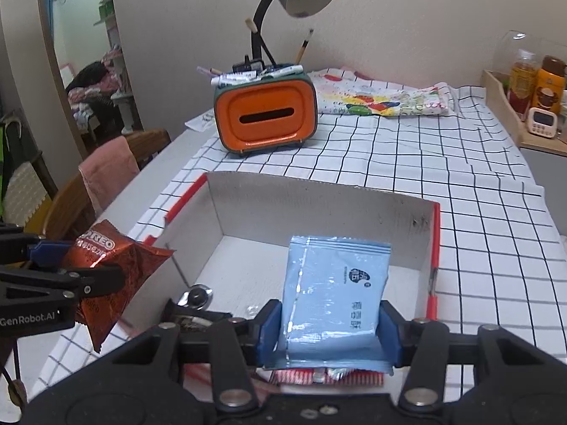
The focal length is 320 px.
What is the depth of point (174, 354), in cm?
7.2
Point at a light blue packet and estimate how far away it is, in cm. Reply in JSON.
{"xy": [335, 282], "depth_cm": 14.5}
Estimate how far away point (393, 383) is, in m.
0.277
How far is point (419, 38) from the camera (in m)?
0.762
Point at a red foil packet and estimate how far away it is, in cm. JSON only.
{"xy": [102, 245], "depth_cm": 18.0}
